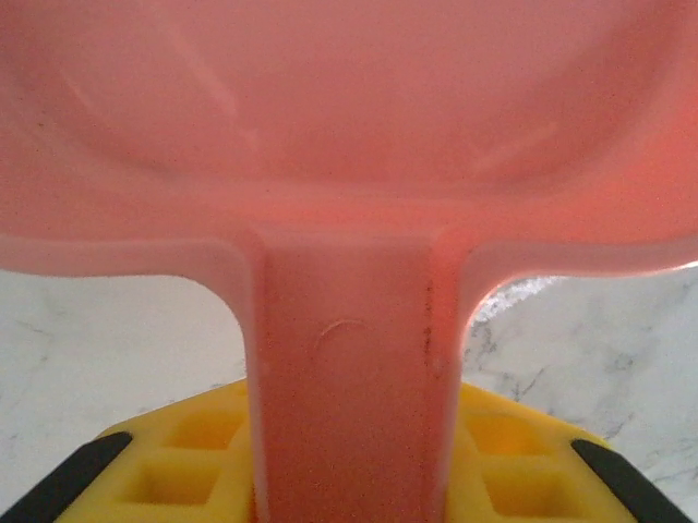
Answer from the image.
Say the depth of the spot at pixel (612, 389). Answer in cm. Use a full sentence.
The camera is separated from the spot at pixel (612, 389) by 15.1 centimetres.
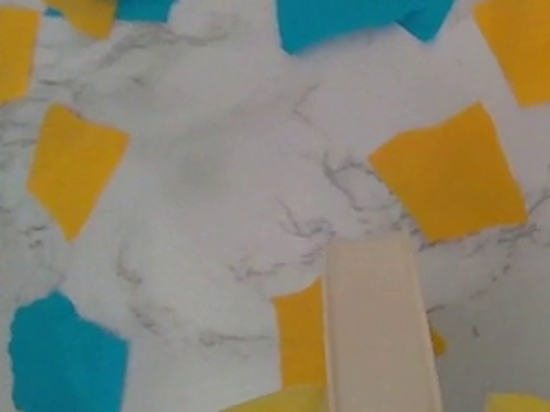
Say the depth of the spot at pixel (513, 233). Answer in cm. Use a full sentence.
The camera is separated from the spot at pixel (513, 233) by 25.3 centimetres.
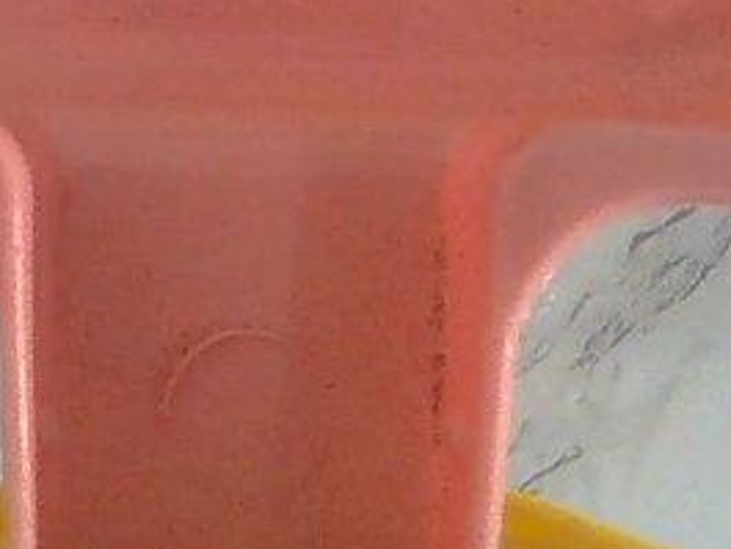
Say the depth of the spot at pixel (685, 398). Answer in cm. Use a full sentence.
The camera is separated from the spot at pixel (685, 398) by 14.8 centimetres.
